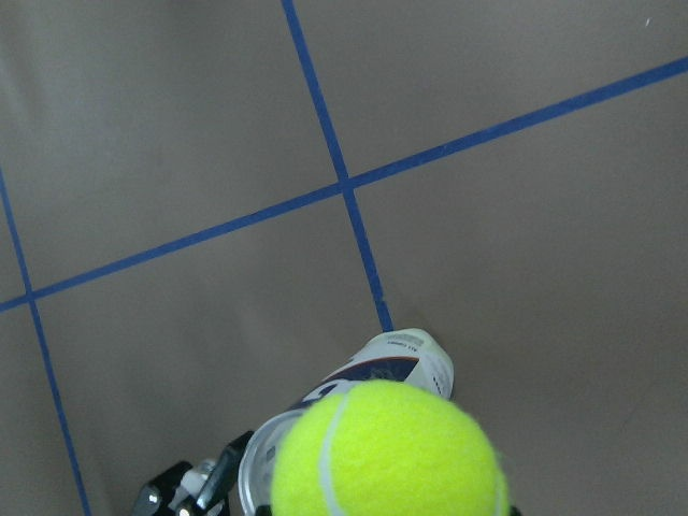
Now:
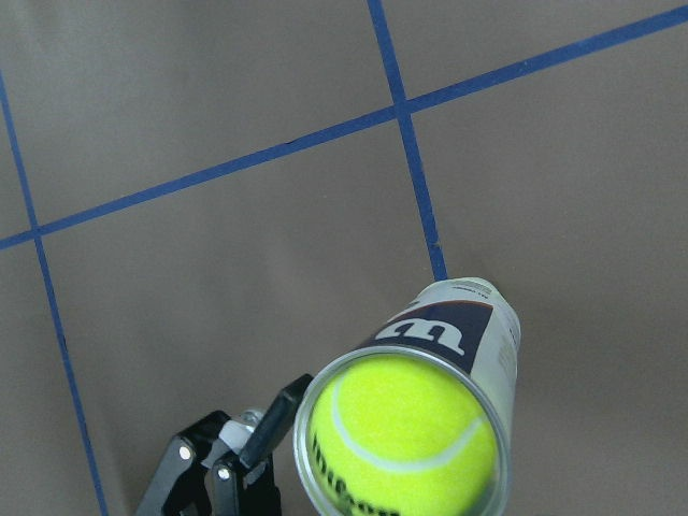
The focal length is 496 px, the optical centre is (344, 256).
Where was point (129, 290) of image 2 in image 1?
[116, 347]
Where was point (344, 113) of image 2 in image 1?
[298, 189]
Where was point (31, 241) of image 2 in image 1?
[26, 305]
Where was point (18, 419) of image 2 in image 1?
[17, 470]
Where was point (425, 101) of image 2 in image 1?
[364, 178]
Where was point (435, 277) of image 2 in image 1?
[383, 329]
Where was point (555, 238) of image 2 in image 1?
[478, 292]
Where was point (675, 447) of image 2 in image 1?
[591, 471]
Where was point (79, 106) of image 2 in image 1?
[67, 185]
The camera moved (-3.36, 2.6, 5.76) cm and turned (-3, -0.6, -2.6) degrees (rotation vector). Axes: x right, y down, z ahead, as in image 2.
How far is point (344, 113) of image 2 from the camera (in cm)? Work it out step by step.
In image 1: (298, 189)
Lens distortion: small
Without the rotation = (298, 189) rotated by (3, 0.6, 2.6) degrees = (307, 160)
Shift in y = 160 - 113 = 47 px
Pixels from centre = 160 - 256 = -96 px
Depth = (focal length * move down - pixels from centre * move ahead) / shift = (496 * 2.6 - (-96) * 5.76) / 47 = (1289.6 - (-552.96)) / 47 = 1842.56 / 47 = 39.2 cm
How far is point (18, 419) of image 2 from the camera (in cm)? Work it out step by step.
In image 1: (17, 470)
Lens distortion: small
Without the rotation = (17, 470) rotated by (3, 0.6, 2.6) degrees = (22, 424)
Shift in y = 424 - 419 = 5 px, too small to triangulate
Depth by eye ~ 55.3 cm
